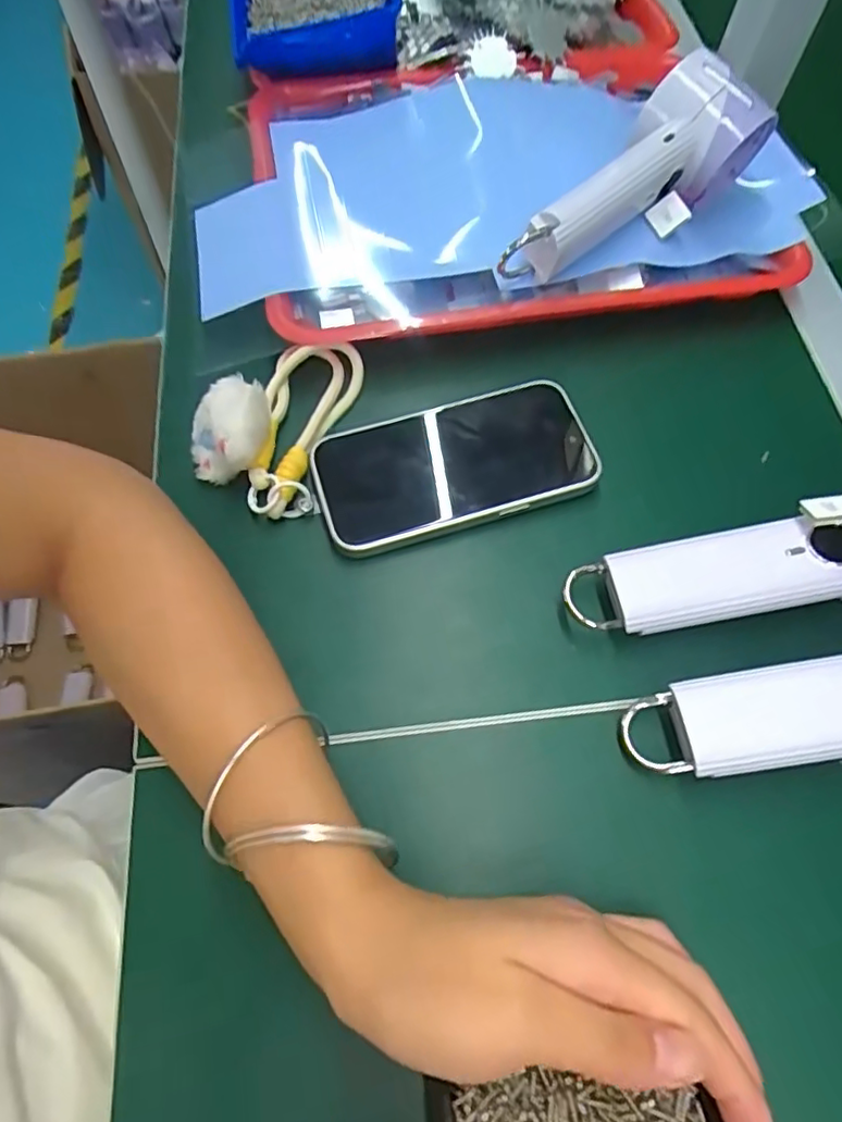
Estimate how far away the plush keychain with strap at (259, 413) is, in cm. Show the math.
Edge pixels: (291, 347), (291, 519)
Physical span parallel to the image plane ~ 9.1 cm
Apparent span = 519 - 347 = 172 px
Focal length ~ 640 px
Depth = focal length * physical span / apparent span = 640 * 9.1 / 172 = 33.9 cm
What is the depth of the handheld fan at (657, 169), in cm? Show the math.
Edge pixels: (720, 59), (507, 288)
Physical span parallel to the image plane ~ 18.2 cm
Apparent span = sqrt((720 - 507)**2 + (288 - 59)**2) = 313 px
Depth = focal length * physical span / apparent span = 640 * 18.2 / 313 = 37.2 cm
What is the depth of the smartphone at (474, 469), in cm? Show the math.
Edge pixels: (318, 504), (585, 429)
Physical span parallel to the image plane ~ 14.9 cm
Apparent span = sqrt((585 - 318)**2 + (504 - 429)**2) = 277 px
Depth = focal length * physical span / apparent span = 640 * 14.9 / 277 = 34.4 cm
